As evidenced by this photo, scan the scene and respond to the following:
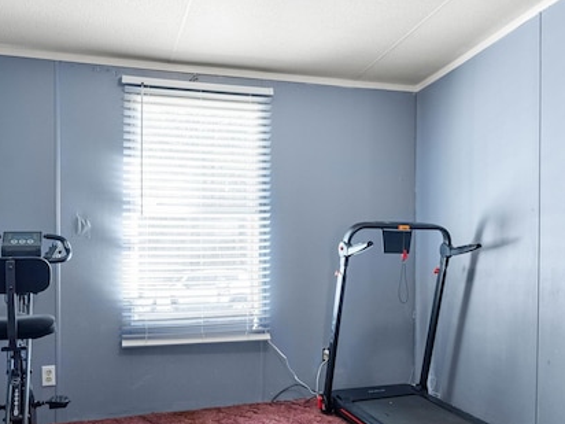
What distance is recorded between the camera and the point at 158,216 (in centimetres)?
360

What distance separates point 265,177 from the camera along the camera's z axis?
3.84 m

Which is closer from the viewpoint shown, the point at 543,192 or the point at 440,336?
the point at 543,192

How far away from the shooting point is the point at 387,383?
398cm

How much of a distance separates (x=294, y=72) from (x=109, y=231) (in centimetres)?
171

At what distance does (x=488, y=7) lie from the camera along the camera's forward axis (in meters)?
2.80

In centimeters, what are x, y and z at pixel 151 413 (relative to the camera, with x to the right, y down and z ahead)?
(-87, 135, 356)

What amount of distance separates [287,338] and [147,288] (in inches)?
41.5

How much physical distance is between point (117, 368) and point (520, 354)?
253cm

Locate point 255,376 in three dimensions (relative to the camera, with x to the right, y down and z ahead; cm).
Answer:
(-19, 118, 378)

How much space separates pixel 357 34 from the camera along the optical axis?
3.20 metres

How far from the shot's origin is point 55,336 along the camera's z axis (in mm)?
3455

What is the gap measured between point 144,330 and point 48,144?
136cm

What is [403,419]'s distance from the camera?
10.0 feet

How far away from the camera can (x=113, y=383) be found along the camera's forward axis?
139 inches

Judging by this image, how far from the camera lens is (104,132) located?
3.58m

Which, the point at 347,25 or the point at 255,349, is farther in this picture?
the point at 255,349

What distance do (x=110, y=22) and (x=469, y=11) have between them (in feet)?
6.60

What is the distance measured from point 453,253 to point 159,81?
2251 millimetres

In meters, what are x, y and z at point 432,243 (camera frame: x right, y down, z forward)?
(1.11, 0.23, 3.82)
